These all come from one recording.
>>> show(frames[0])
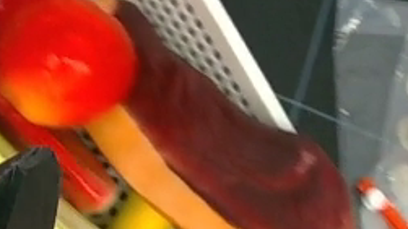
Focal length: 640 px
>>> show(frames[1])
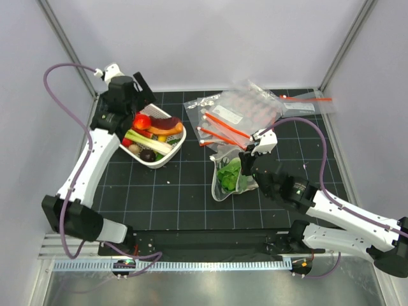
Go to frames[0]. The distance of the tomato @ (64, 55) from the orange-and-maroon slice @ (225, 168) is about 110 millimetres.
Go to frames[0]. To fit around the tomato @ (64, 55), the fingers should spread 71 millimetres.
